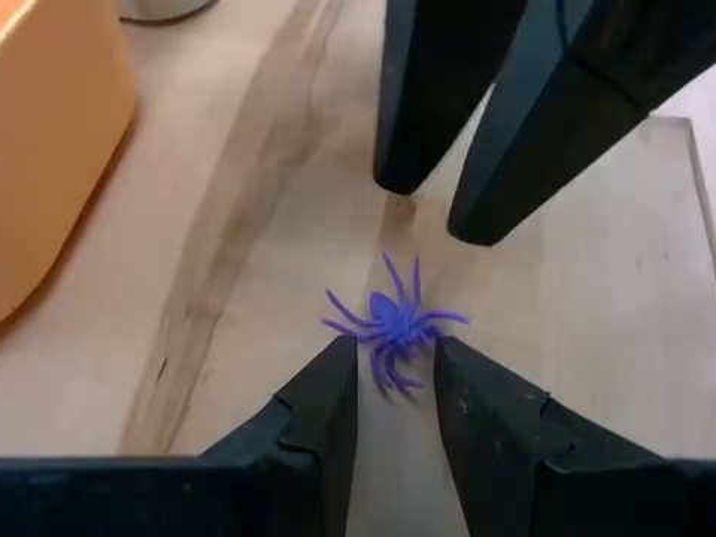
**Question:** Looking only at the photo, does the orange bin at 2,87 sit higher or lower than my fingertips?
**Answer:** In the photo, the orange bin at 2,87 appears higher than the fingertips.

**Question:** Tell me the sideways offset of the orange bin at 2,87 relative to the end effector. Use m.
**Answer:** It's 0.084 metres left.

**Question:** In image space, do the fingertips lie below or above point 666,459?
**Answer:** The fingertips appear above point 666,459 in the image.

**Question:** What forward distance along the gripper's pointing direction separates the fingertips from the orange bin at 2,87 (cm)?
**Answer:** That'd be 1.1 centimetres.

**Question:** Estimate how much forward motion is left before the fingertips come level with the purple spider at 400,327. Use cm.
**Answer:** Estimated 0.9 centimetres.

